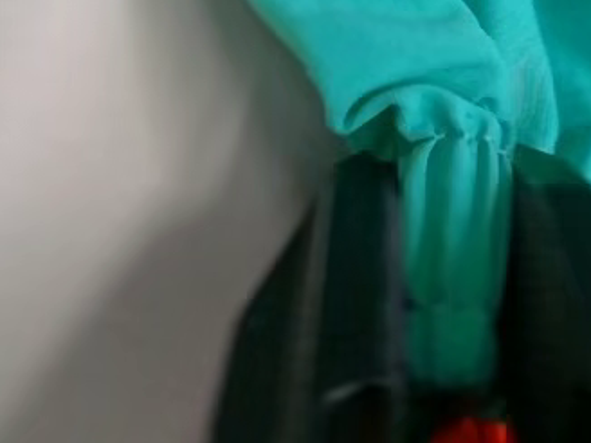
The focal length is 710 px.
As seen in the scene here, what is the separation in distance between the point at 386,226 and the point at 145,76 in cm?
3.5

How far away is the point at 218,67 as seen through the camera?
88mm

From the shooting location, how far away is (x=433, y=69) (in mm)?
78

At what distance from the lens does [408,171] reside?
0.07 meters

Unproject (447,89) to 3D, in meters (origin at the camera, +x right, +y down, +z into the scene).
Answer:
(0.017, -0.015, 0.078)

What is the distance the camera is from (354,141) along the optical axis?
0.265ft

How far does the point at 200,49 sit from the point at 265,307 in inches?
1.39

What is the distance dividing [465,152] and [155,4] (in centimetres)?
4.1

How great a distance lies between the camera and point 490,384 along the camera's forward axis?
73 mm

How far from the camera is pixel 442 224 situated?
0.236 ft

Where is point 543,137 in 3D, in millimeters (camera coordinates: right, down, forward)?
(35, -12, 97)

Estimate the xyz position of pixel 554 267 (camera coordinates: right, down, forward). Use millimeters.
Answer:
(24, 4, 64)

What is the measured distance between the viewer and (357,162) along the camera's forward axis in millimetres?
74

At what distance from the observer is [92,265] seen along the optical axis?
86mm

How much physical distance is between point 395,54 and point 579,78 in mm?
39

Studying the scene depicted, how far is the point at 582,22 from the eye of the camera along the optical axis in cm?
10.1

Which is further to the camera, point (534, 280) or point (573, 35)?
point (573, 35)
